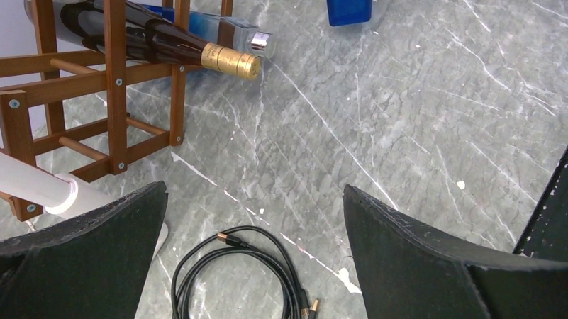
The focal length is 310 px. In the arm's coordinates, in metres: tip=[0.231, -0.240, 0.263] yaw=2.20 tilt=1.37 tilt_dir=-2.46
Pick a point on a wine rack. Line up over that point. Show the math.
Wine rack: pixel (11, 99)
Going straight down, the gripper lands at: (306, 263)
Error right in the picture ≈ -0.215 m
Error up in the picture ≈ 0.099 m
Picture right, in the arm's axes = (cos(yaw), sin(yaw)) = (cos(2.20), sin(2.20)) = (-0.589, 0.808)
Picture up, in the arm's axes = (-sin(yaw), cos(yaw)) = (-0.808, -0.589)
Move = error right × picture right + error up × picture up = -0.215 × (-0.589, 0.808) + 0.099 × (-0.808, -0.589) = (0.047, -0.232) m
New position = tip + move = (0.231, -0.240) + (0.047, -0.232) = (0.278, -0.472) m
Distance to move = √(0.047² + (-0.232)²) = 0.237 m
Lined up already (within 0.02 m)? 0.237 ≥ 0.02, so no
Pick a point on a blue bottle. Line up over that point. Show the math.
Blue bottle: pixel (352, 0)
Going straight down, the gripper lands at: (306, 263)
Error right in the picture ≈ 0.087 m
Error up in the picture ≈ 0.322 m
Picture right, in the arm's axes = (cos(yaw), sin(yaw)) = (cos(2.20), sin(2.20)) = (-0.589, 0.808)
Picture up, in the arm's axes = (-sin(yaw), cos(yaw)) = (-0.808, -0.589)
Move = error right × picture right + error up × picture up = 0.087 × (-0.589, 0.808) + 0.322 × (-0.808, -0.589) = (-0.311, -0.119) m
New position = tip + move = (0.231, -0.240) + (-0.311, -0.119) = (-0.080, -0.359) m
Distance to move = √((-0.311)² + (-0.119)²) = 0.333 m
Lined up already (within 0.02 m)? 0.333 ≥ 0.02, so no
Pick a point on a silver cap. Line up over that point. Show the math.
Silver cap: pixel (262, 42)
Going straight down, the gripper lands at: (306, 263)
Error right in the picture ≈ -0.038 m
Error up in the picture ≈ 0.271 m
Picture right, in the arm's axes = (cos(yaw), sin(yaw)) = (cos(2.20), sin(2.20)) = (-0.589, 0.808)
Picture up, in the arm's axes = (-sin(yaw), cos(yaw)) = (-0.808, -0.589)
Move = error right × picture right + error up × picture up = -0.038 × (-0.589, 0.808) + 0.271 × (-0.808, -0.589) = (-0.197, -0.190) m
New position = tip + move = (0.231, -0.240) + (-0.197, -0.190) = (0.034, -0.430) m
Distance to move = √((-0.197)² + (-0.190)²) = 0.274 m
Lined up already (within 0.02 m)? 0.274 ≥ 0.02, so no
